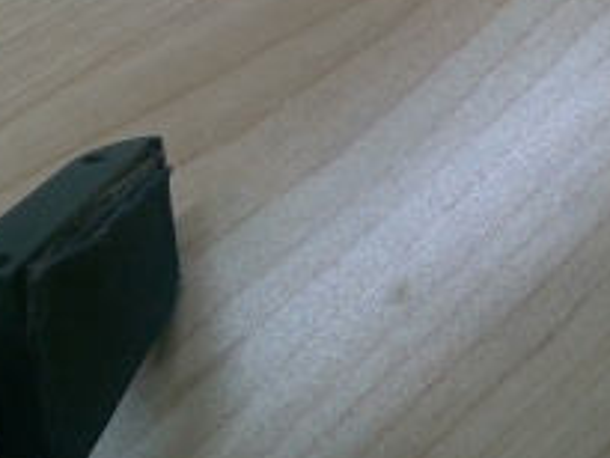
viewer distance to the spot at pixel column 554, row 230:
0.101 meters
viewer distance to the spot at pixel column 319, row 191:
0.108 meters
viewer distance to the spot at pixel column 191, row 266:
0.106 meters
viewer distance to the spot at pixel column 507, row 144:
0.107 meters
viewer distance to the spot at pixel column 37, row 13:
0.127 meters
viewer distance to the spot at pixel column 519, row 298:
0.098 meters
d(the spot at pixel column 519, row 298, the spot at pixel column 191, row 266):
0.052 meters
